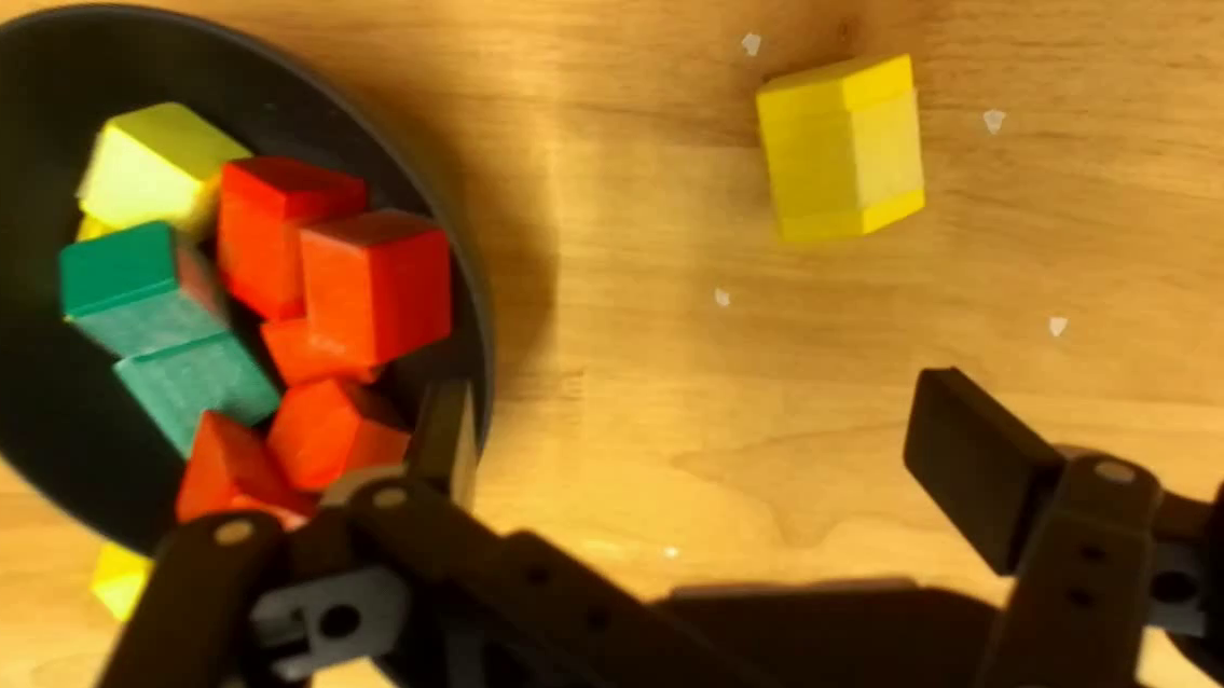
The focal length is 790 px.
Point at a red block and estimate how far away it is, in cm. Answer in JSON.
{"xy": [379, 287], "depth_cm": 22.3}
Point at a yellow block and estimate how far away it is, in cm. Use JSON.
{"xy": [156, 163], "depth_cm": 22.9}
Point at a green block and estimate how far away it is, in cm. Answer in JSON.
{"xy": [183, 383], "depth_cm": 25.1}
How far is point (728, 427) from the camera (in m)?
0.27
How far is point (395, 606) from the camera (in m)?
0.11
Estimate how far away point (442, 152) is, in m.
0.26
